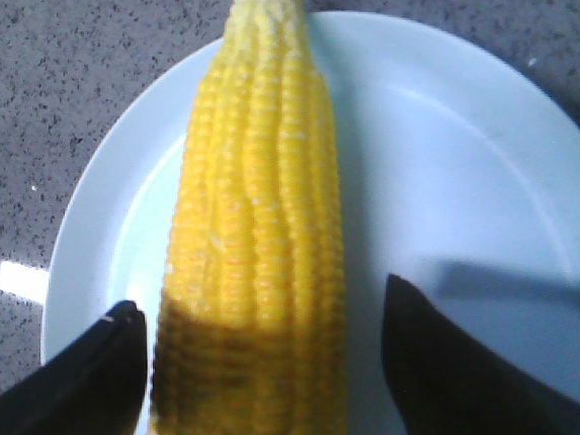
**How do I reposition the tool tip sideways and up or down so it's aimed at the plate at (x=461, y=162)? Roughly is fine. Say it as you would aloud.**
right five centimetres / up three centimetres

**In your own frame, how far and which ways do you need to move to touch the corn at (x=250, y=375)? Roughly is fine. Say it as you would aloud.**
left zero centimetres / down zero centimetres / back one centimetre

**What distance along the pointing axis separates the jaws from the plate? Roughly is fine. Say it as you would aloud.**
three centimetres

